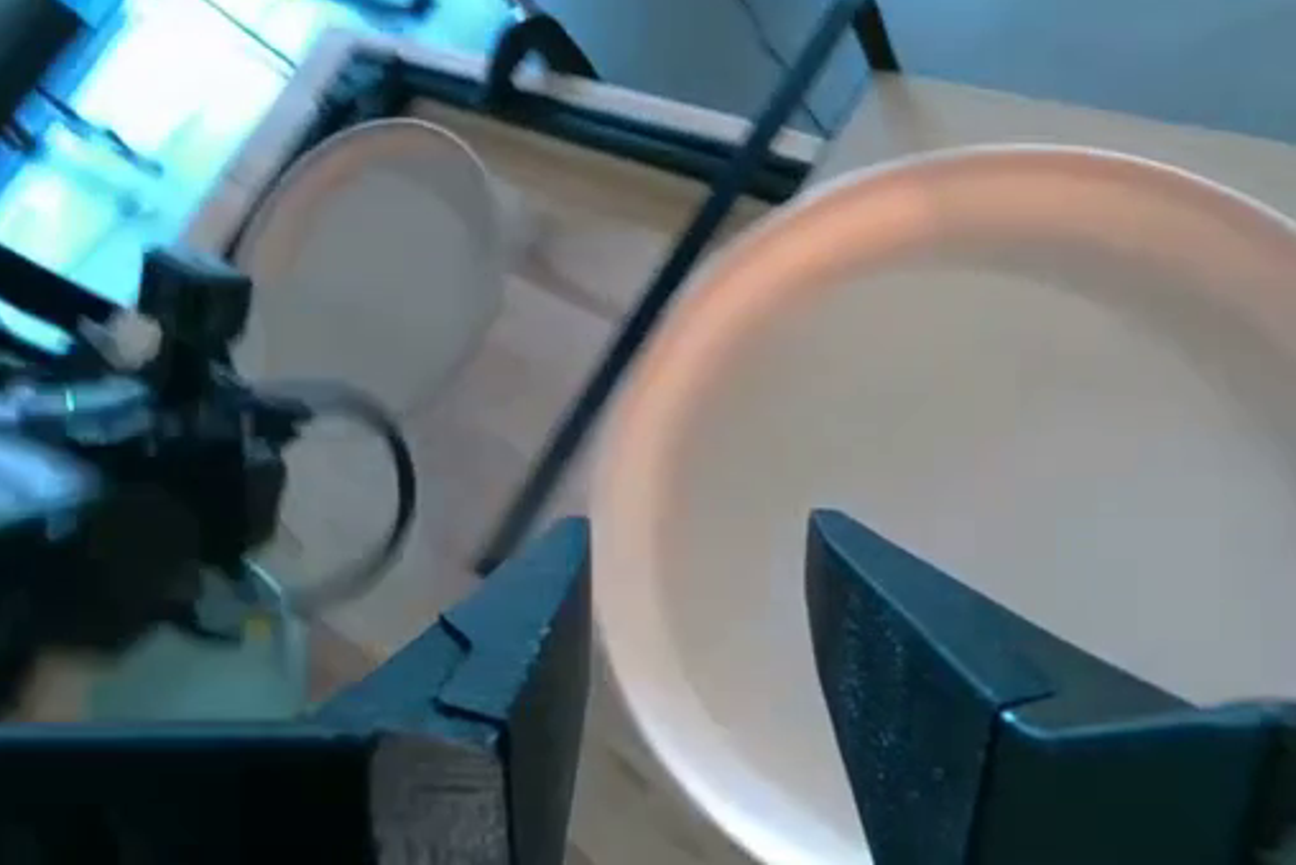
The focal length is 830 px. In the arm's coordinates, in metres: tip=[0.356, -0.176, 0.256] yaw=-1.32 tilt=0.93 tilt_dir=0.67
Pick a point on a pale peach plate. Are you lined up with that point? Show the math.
Pale peach plate: pixel (1016, 432)
Where the gripper would land if lowered vertically: (891, 673)
Gap right in the image ≈ 0.039 m
Gap up in the image ≈ 0.056 m
Image right, in the arm's axes = (cos(yaw), sin(yaw)) = (cos(-1.32), sin(-1.32)) = (0.248, -0.969)
Image up, in the arm's axes = (-sin(yaw), cos(yaw)) = (0.969, 0.248)
Move = gap right · image right + gap up · image up = 0.039 · (0.248, -0.969) + 0.056 · (0.969, 0.248) = (0.064, -0.024) m
New position = tip + move = (0.356, -0.176) + (0.064, -0.024) = (0.420, -0.200) m
Distance to move = √(0.064² + (-0.024)²) = 0.068 m
Lined up (within 0.02 m)? 0.068 ≥ 0.02, so no
